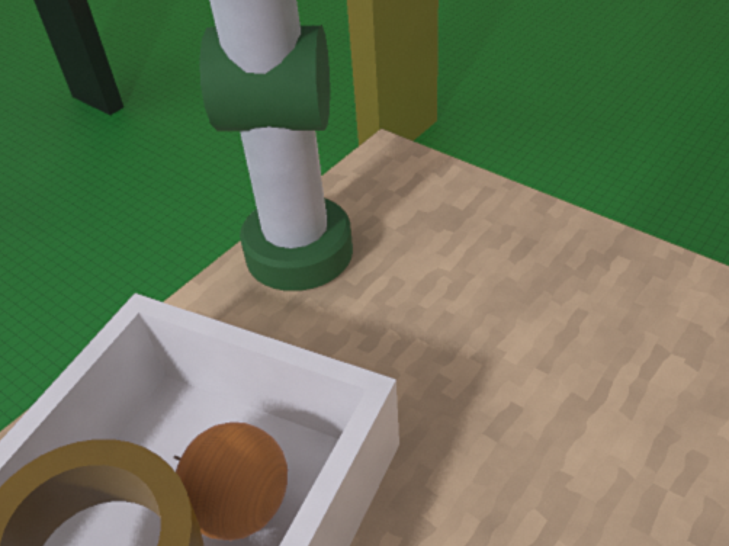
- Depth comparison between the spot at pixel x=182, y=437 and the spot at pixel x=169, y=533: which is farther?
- the spot at pixel x=182, y=437
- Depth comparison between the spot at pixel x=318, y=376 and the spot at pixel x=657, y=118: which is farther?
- the spot at pixel x=657, y=118
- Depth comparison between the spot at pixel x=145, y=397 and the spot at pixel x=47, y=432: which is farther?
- the spot at pixel x=145, y=397
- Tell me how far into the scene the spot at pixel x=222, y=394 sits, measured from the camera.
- 53.9cm
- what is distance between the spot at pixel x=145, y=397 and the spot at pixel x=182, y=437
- 4.7cm
